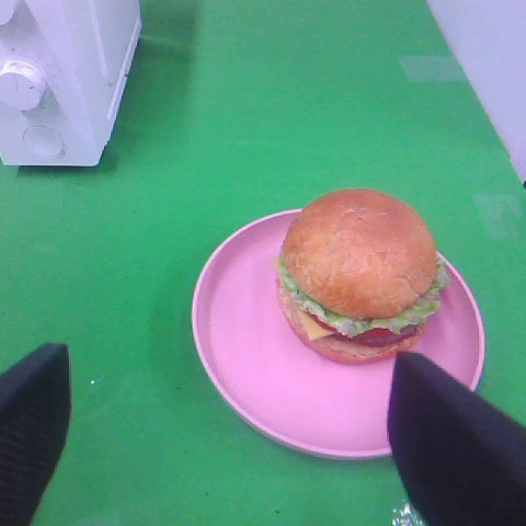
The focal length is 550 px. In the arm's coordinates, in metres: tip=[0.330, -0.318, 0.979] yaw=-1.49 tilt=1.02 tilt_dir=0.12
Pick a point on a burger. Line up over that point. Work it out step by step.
Burger: at (358, 269)
Going straight down, the gripper lands: below the picture
Gap right in the picture: about 0.067 m
Gap up in the picture: about 0.136 m
Picture right, in the arm's axes = (cos(yaw), sin(yaw)) = (cos(-1.49), sin(-1.49)) = (0.081, -0.997)
Picture up, in the arm's axes = (-sin(yaw), cos(yaw)) = (0.997, 0.081)
Move = gap right * picture right + gap up * picture up = 0.067 * (0.081, -0.997) + 0.136 * (0.997, 0.081) = (0.141, -0.056) m
New position = tip + move = (0.330, -0.318) + (0.141, -0.056) = (0.471, -0.374) m
Length of the move = sqrt(0.141^2 + (-0.056)^2) = 0.152 m
Lined up to begin with (within 0.02 m)? 0.152 >= 0.02, so no
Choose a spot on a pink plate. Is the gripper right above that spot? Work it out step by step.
Pink plate: at (236, 341)
Going straight down, the gripper lands: below the picture
Gap right in the picture: about -0.008 m
Gap up in the picture: about 0.135 m
Picture right, in the arm's axes = (cos(yaw), sin(yaw)) = (cos(-1.49), sin(-1.49)) = (0.081, -0.997)
Picture up, in the arm's axes = (-sin(yaw), cos(yaw)) = (0.997, 0.081)
Move = gap right * picture right + gap up * picture up = -0.008 * (0.081, -0.997) + 0.135 * (0.997, 0.081) = (0.134, 0.019) m
New position = tip + move = (0.330, -0.318) + (0.134, 0.019) = (0.464, -0.299) m
Length of the move = sqrt(0.134^2 + 0.019^2) = 0.135 m
Lined up (within 0.02 m)? 0.135 >= 0.02, so no
